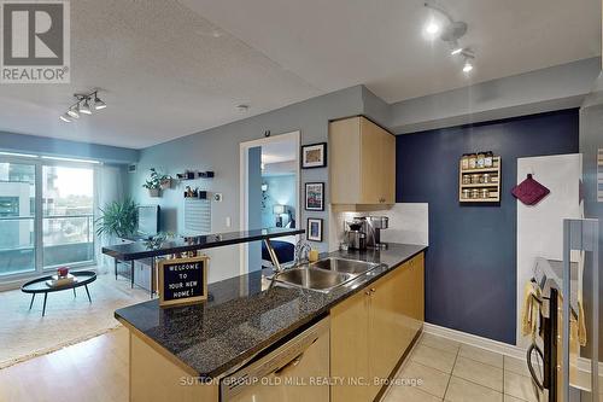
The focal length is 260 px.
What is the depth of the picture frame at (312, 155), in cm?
263.3
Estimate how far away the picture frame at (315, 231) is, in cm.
267.0
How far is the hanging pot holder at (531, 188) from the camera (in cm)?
237.3
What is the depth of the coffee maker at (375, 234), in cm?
289.1
